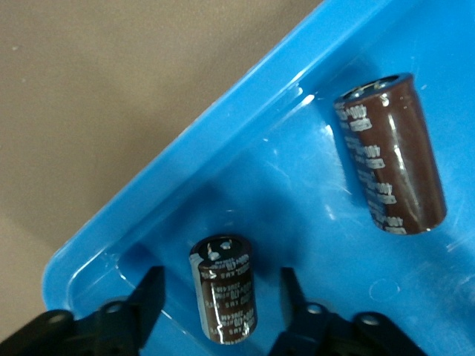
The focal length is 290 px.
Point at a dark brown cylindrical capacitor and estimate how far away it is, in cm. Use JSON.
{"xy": [380, 113], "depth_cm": 10.3}
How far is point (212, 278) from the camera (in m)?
0.129
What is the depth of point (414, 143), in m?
0.108
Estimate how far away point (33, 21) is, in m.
0.123
